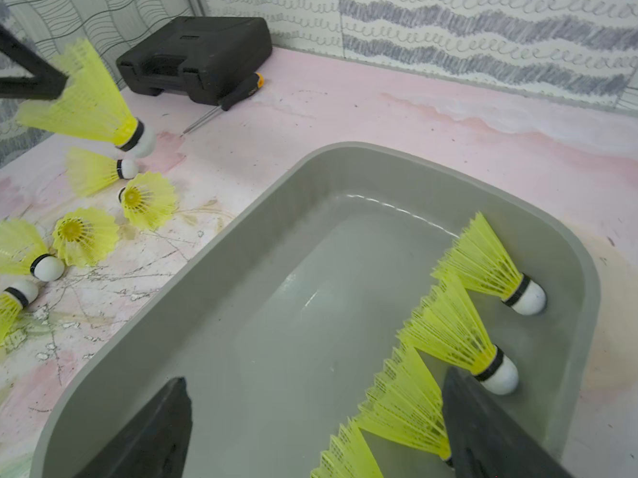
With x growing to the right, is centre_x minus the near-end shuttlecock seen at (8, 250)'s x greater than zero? Yes
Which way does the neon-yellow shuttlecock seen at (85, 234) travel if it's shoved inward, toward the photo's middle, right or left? Right
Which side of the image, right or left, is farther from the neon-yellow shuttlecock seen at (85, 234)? Right
